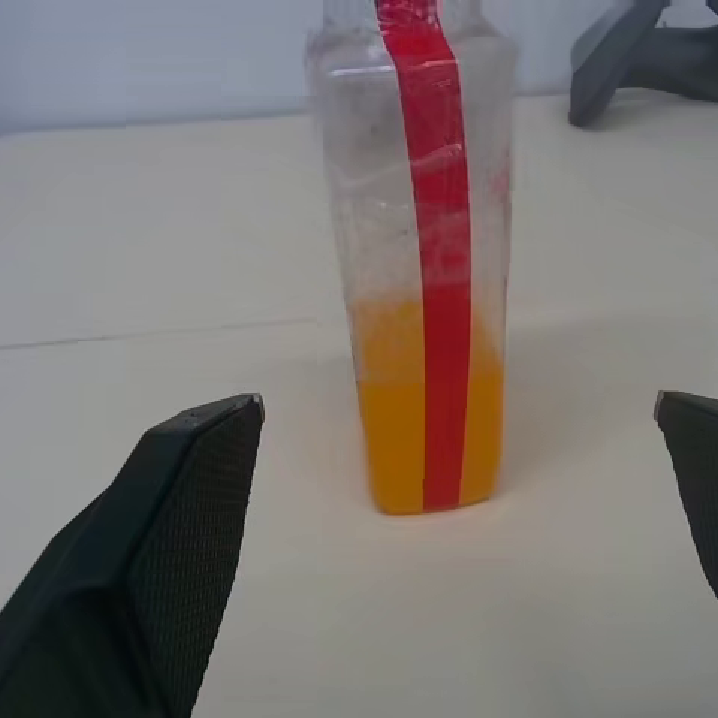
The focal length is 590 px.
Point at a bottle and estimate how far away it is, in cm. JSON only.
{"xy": [410, 75], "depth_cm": 13.1}
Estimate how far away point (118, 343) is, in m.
0.287
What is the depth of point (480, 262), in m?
0.154
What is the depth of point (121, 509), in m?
0.064
